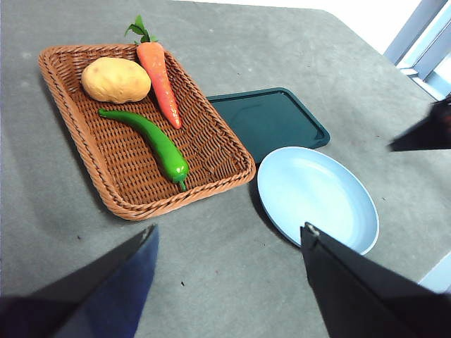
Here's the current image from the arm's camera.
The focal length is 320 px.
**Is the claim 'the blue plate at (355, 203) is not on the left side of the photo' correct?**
yes

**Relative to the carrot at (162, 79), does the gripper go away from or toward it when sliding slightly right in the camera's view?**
away from

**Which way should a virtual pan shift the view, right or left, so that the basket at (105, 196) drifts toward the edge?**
right

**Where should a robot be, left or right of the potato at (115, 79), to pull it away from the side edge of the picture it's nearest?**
right

